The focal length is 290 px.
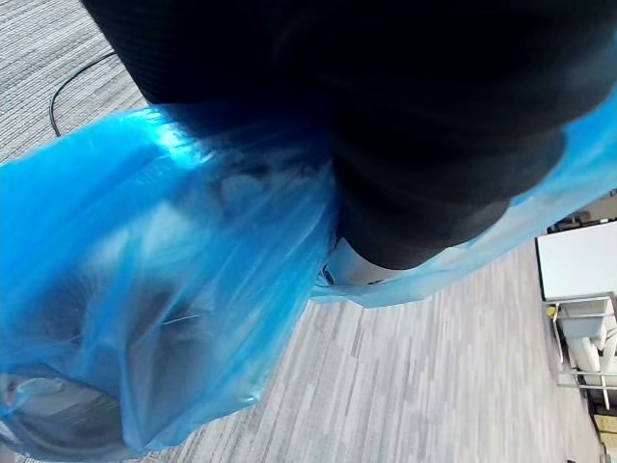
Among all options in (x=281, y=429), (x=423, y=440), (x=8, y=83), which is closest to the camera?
(x=8, y=83)

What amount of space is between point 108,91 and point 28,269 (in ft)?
2.570

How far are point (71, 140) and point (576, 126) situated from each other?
151 millimetres

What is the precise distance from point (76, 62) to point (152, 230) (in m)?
0.819

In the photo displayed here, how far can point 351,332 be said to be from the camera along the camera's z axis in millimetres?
1060

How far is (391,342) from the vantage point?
3.968ft

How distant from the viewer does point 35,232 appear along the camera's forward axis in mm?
76

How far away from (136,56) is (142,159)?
2.3cm

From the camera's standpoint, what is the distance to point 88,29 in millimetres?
656

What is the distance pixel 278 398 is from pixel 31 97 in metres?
0.884

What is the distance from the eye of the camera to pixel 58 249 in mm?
77

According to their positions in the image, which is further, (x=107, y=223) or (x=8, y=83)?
(x=8, y=83)

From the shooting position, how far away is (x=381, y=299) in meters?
0.151

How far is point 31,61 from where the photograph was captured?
22.64 inches

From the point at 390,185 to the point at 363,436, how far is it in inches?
46.39

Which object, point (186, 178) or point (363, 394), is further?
point (363, 394)

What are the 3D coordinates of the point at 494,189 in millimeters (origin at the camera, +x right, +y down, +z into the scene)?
(39, -11, 64)

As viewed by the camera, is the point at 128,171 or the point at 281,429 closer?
the point at 128,171

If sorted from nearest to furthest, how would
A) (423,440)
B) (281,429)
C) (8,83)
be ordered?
(8,83), (281,429), (423,440)

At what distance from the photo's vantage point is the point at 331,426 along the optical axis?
925 millimetres

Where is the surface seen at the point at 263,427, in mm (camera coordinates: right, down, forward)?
(-136, 491, 773)

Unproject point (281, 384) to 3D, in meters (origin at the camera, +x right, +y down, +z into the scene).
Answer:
(-0.094, 0.405, 0.830)

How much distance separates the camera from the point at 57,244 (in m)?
0.077
